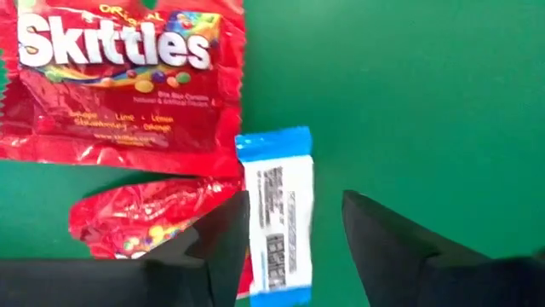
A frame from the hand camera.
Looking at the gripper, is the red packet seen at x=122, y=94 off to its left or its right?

Left.

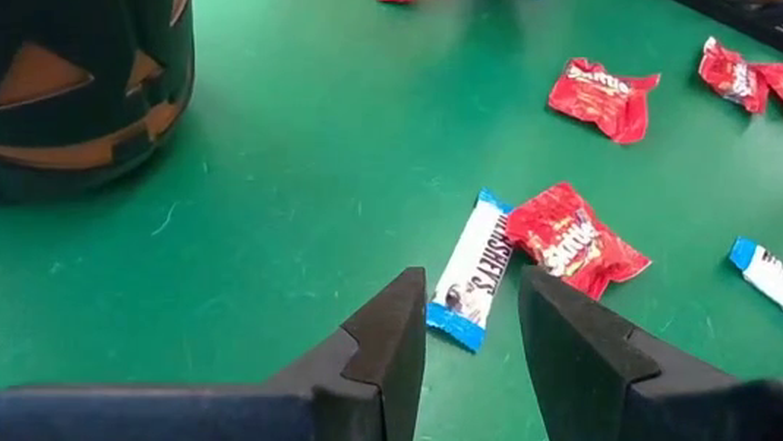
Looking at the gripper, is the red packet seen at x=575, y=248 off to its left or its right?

Right.

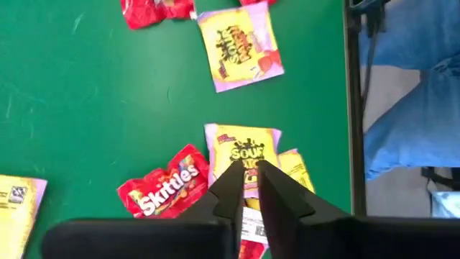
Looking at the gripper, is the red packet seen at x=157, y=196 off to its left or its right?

Left.

